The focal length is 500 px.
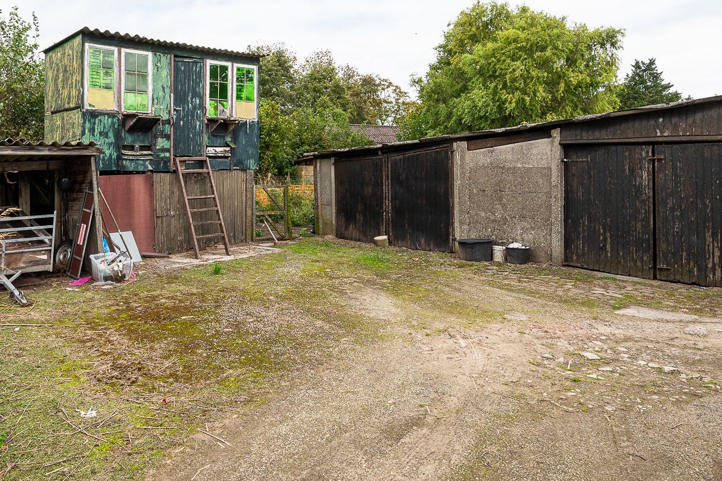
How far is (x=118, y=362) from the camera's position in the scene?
4.81m

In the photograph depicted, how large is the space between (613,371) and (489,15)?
1055 inches

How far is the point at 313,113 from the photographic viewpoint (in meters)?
20.1

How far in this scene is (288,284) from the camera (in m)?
8.60

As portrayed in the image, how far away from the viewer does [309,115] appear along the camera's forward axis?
61.6 feet

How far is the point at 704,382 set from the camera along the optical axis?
4893 mm

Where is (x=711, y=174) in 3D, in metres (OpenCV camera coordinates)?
(5.22, -1.08, 8.62)

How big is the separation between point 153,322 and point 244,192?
783cm

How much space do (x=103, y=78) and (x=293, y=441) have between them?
10.6 meters

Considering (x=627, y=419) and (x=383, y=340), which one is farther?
(x=383, y=340)

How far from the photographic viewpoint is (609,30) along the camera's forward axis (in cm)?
2622

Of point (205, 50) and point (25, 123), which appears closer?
point (205, 50)

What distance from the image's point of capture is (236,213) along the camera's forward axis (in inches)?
527

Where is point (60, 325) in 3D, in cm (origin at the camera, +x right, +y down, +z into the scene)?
(-376, 107, 591)

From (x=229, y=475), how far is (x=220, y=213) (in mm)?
9349

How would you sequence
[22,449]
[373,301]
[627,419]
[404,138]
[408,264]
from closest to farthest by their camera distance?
[22,449], [627,419], [373,301], [408,264], [404,138]

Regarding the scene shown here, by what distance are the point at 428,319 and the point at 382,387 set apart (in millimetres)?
2270

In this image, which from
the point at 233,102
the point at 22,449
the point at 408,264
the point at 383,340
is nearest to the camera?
the point at 22,449

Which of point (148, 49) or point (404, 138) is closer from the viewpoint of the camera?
point (148, 49)

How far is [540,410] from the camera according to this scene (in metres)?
4.22

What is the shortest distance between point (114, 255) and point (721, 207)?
32.0 feet

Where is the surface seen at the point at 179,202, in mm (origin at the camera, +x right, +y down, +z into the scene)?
(-4541, -941, 11898)

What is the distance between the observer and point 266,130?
17.8m
